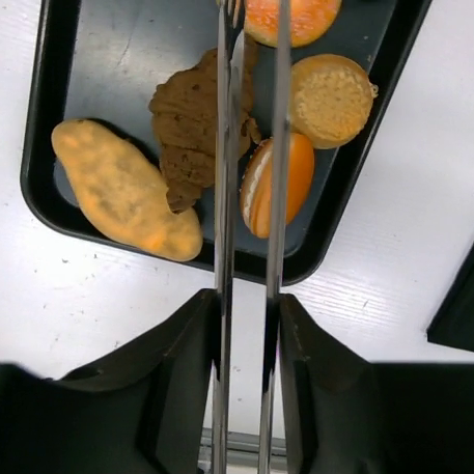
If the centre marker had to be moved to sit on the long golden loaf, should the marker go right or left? left
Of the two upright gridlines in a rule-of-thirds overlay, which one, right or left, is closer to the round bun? right
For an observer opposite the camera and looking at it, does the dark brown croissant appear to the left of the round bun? no
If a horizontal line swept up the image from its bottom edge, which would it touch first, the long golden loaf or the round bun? the long golden loaf
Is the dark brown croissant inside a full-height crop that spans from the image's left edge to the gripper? yes
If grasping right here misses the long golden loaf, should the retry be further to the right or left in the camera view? left
